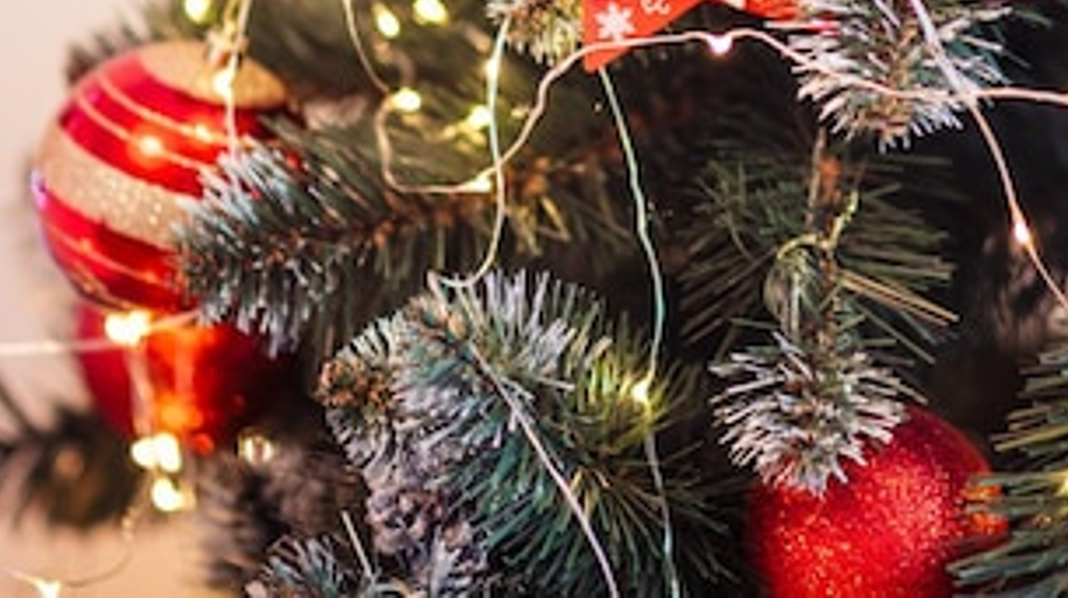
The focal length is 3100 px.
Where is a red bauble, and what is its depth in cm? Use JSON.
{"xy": [141, 166], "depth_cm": 79.3}
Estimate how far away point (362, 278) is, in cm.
75.8
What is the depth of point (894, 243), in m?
0.73
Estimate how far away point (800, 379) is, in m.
0.67
